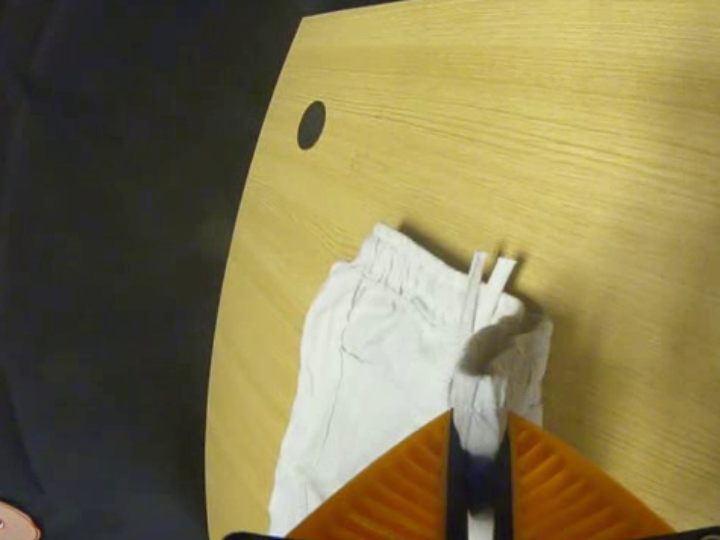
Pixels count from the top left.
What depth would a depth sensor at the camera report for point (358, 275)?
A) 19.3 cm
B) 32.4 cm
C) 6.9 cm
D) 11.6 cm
B
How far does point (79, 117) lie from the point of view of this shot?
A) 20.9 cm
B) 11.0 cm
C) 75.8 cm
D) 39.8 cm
D
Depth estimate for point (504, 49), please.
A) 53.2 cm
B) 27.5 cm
B
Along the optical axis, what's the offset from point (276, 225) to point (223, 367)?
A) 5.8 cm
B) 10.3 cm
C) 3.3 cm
B
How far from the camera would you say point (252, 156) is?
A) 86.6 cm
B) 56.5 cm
B
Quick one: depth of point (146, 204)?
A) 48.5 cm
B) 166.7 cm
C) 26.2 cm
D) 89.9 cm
A
